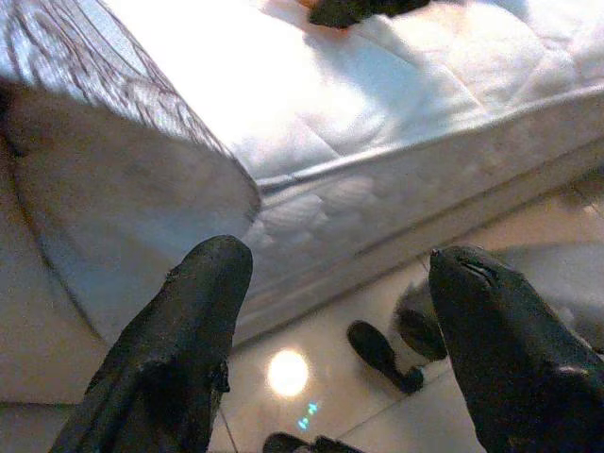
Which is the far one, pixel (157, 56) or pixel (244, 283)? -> pixel (157, 56)
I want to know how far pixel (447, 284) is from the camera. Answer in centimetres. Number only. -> 9.2
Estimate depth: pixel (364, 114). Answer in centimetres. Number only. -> 36.7
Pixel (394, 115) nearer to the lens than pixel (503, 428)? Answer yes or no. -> no
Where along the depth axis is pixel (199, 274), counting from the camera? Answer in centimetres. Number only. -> 7.8
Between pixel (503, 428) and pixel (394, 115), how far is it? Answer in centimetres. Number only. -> 34.5
